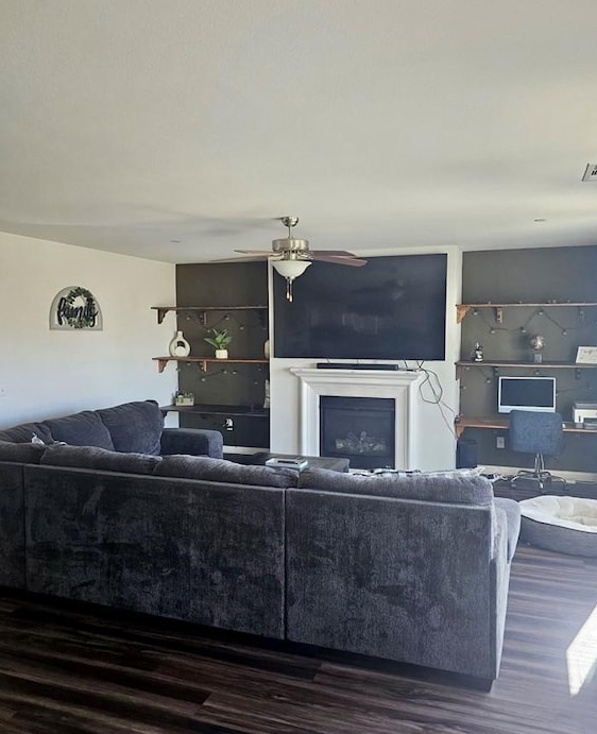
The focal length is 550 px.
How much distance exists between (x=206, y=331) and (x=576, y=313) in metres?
4.55

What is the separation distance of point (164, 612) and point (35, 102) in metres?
2.53

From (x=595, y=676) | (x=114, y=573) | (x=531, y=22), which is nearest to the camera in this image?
(x=531, y=22)

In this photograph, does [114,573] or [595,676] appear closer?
[595,676]

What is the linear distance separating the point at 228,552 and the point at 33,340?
10.8ft

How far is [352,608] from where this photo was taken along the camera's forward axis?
2694 millimetres

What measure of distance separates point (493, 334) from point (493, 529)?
4.14 metres

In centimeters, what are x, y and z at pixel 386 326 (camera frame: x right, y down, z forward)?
(100, -46, 622)

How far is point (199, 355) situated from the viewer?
7445 millimetres

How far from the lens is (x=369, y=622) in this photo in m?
2.67

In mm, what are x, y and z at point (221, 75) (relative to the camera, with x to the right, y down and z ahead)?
(-261, -987, 1833)

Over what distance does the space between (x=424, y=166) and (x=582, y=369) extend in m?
4.05

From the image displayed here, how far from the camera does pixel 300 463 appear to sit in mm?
4635

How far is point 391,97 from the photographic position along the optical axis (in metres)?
2.00

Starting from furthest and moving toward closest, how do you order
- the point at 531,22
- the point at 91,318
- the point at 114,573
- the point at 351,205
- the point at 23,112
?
1. the point at 91,318
2. the point at 351,205
3. the point at 114,573
4. the point at 23,112
5. the point at 531,22

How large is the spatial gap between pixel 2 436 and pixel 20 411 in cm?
116

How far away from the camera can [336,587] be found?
271cm

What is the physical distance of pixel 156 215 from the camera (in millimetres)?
4117

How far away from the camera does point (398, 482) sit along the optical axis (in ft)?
8.85

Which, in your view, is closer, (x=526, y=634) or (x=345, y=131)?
(x=345, y=131)

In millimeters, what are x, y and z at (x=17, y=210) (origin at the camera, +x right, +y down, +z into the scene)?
(-2007, -1119, 3940)

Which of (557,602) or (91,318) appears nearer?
(557,602)

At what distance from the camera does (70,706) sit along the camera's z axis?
2464 millimetres
